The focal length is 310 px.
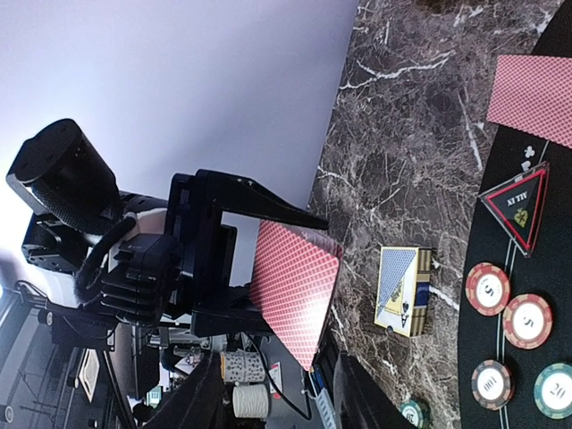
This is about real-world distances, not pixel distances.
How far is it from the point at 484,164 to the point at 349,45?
0.384 m

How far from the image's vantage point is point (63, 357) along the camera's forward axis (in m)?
3.682

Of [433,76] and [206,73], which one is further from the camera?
[206,73]

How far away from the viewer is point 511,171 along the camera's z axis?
19.1 centimetres

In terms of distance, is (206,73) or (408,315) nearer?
(408,315)

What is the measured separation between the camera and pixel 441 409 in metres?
0.222

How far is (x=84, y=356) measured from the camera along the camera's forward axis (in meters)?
4.112

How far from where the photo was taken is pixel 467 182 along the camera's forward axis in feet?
0.791

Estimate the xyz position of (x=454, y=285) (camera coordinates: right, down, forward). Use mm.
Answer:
(163, 65, 245)

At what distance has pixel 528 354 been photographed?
0.153 meters

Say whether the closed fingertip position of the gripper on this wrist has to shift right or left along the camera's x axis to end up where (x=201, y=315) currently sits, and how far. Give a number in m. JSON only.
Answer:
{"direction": "left", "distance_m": 0.050}

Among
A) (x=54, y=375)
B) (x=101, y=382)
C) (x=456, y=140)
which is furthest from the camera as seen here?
(x=101, y=382)

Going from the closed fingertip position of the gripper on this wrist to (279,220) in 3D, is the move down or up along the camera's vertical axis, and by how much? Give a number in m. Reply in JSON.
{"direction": "up", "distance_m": 0.049}

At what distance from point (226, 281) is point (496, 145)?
0.255 meters

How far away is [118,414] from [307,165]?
6146mm

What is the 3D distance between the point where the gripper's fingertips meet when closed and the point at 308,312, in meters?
0.055

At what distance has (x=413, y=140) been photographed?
32.3 centimetres

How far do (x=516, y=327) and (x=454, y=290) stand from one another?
0.263 feet

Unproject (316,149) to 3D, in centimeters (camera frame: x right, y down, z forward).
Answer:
(8.0, -13.5, 62.0)

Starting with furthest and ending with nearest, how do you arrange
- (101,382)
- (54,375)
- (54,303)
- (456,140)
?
1. (101,382)
2. (54,375)
3. (54,303)
4. (456,140)

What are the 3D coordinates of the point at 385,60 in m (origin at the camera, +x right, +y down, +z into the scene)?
(0.154, -0.222, 0.382)

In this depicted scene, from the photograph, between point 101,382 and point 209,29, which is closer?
point 209,29

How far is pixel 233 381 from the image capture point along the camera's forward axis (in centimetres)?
75.5

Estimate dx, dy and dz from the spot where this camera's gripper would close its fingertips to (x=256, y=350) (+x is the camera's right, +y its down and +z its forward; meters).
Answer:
(-0.065, 0.348, 0.749)

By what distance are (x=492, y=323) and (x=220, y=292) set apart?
22.1 centimetres

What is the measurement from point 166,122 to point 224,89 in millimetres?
128

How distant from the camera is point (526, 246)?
0.561ft
